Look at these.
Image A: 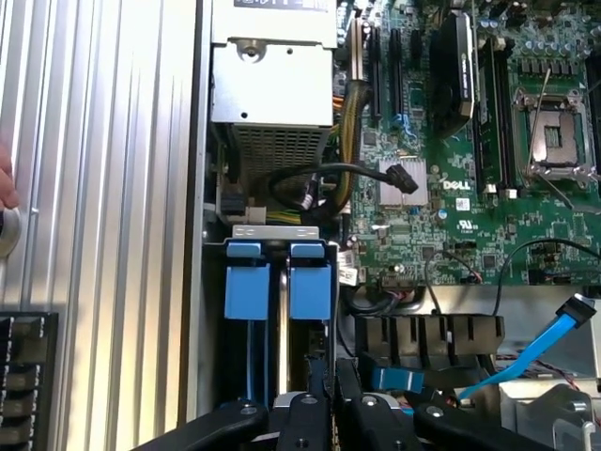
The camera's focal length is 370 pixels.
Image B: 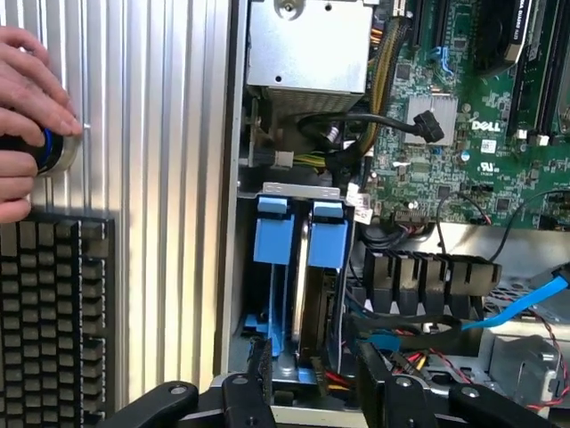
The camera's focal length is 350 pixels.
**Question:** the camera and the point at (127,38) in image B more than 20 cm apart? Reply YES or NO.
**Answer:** YES.

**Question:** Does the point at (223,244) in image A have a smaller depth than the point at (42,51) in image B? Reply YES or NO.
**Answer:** YES.

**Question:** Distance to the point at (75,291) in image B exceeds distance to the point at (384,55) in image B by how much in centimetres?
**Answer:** Around 10.9 cm.

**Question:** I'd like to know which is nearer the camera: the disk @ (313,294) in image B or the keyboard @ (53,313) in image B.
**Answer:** The disk.

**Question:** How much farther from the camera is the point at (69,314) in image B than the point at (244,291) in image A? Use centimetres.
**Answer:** 16.7 cm.

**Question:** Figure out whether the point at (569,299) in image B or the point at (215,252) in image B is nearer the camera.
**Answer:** The point at (569,299) in image B.

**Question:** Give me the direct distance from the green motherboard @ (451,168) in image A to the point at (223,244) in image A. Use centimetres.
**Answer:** Around 25.3 cm.

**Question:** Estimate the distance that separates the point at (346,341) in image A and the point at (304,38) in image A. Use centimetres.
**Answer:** Around 24.3 cm.

